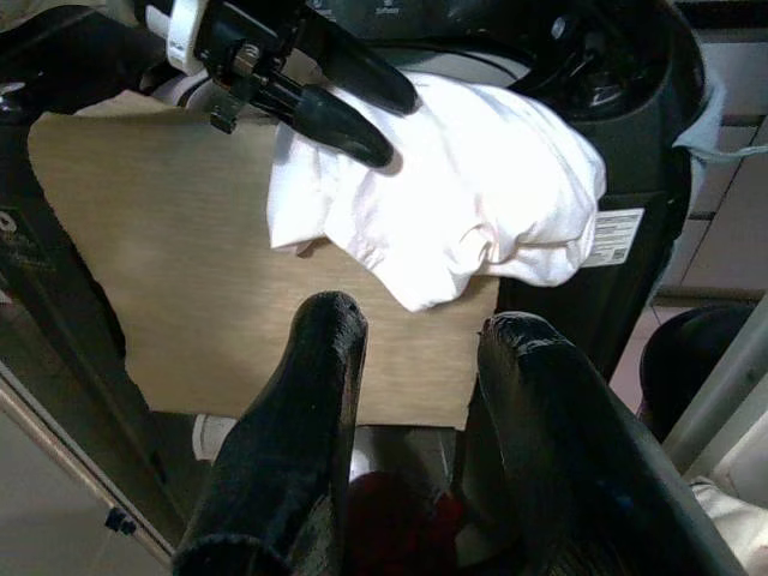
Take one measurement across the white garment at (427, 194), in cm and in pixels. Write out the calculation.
Actual size: about 19.5 cm
Opposite edges: (274, 165), (592, 225)
Size in the image = sqrt((592 - 274)^2 + (225 - 165)^2) = 324 px
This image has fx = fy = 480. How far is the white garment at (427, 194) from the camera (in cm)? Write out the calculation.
Distance = focal length * actual size / size in the image = 480 * 19.5 / 324 = 28.9 cm
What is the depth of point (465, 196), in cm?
27.3
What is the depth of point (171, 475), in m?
0.655
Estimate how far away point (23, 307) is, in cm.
43.3
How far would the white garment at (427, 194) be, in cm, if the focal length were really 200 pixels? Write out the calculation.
Distance = focal length * actual size / size in the image = 200 * 19.5 / 324 = 12.0 cm
